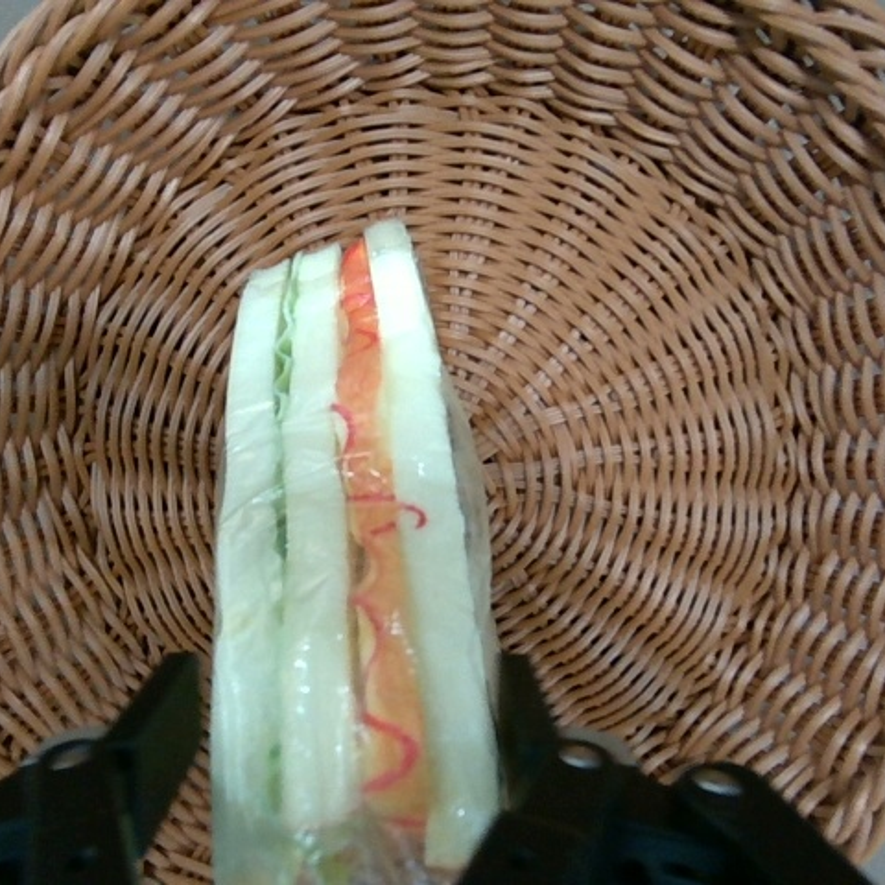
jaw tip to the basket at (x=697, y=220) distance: 156 mm
